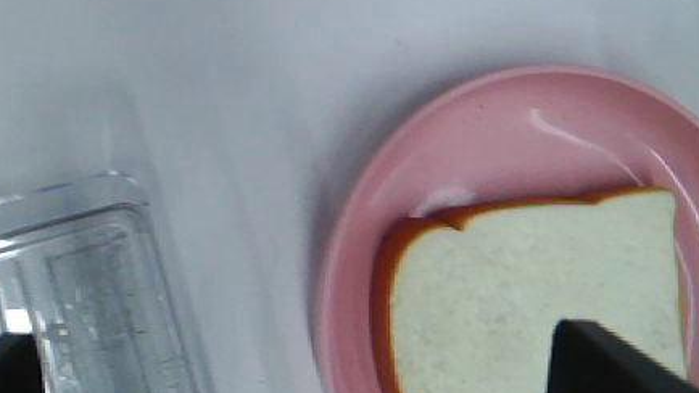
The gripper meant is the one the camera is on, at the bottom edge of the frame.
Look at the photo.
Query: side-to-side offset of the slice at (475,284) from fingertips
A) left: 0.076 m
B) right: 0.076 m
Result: B
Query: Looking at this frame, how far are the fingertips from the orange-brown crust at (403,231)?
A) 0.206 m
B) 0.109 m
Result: A
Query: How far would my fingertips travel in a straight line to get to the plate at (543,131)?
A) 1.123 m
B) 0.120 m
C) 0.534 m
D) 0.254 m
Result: D
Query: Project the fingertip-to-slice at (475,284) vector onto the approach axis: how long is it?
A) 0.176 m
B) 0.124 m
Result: A
